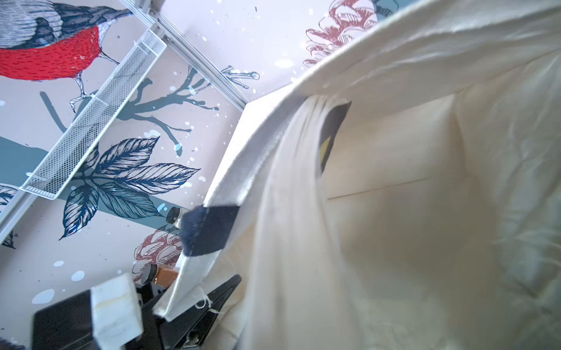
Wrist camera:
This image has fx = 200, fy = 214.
Q1. How far back from the lens is the surface at [159, 336]?
A1. Roughly 6.7 inches from the viewpoint.

Q2. Measure the surface at [230, 126] to the surface at [159, 336], straight line.
A2. approx 28.9 inches

Q3. Depth of the surface at [243, 50] from the viewer?
A3. Looks like 25.4 inches.

